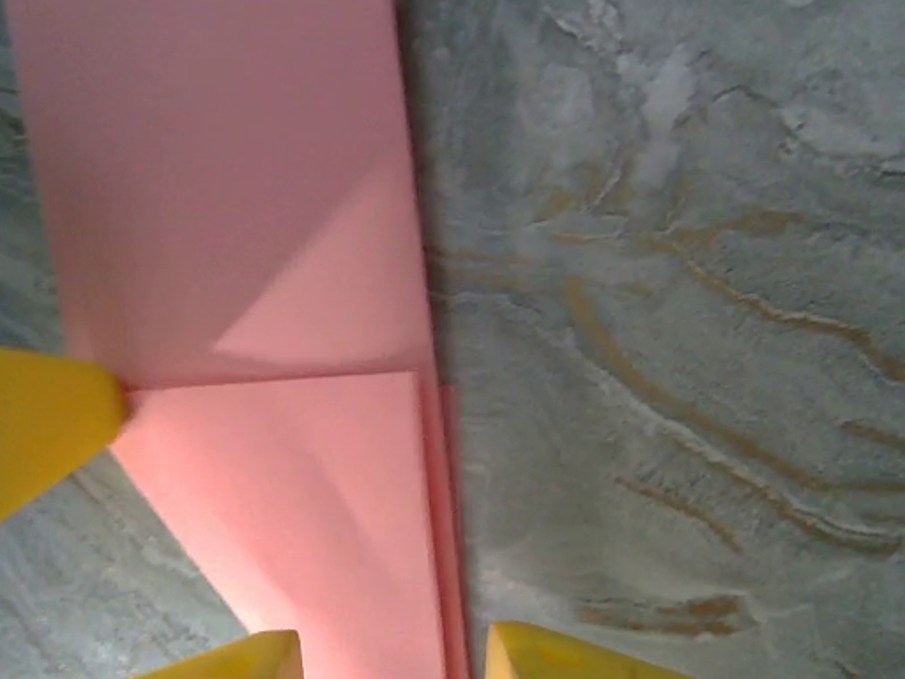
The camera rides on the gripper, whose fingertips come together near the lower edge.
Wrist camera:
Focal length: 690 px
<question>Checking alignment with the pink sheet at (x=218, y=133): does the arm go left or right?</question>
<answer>left</answer>
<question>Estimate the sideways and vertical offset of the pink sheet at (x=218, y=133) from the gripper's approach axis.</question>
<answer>Left 1.3 in, up 2.4 in.</answer>
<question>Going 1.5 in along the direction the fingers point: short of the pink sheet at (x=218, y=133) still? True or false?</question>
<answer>True.</answer>
